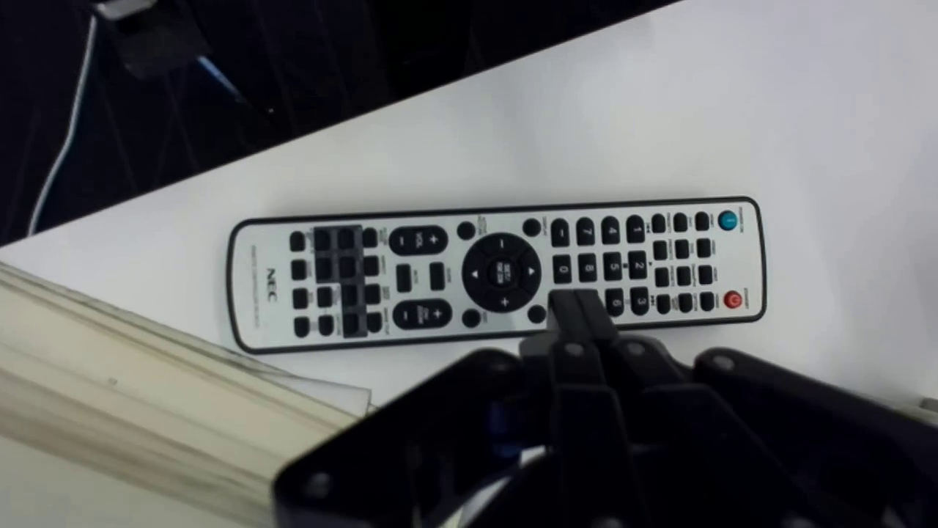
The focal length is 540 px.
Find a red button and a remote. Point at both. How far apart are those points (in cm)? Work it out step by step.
Red button: pixel (730, 299), depth ~ 21.5 cm
Remote: pixel (346, 281), depth ~ 19.7 cm
Difference in the image plane ~ 14.9 cm
Depth difference = 21.5 - 19.7 = 1.8 cm
Straight-line distance = sqrt(difference in the image plane**2 + depth difference**2) = sqrt(14.9**2 + 1.8**2) = 15.0 cm
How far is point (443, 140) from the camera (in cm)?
22.3
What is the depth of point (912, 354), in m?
0.247
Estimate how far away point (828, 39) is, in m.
0.244
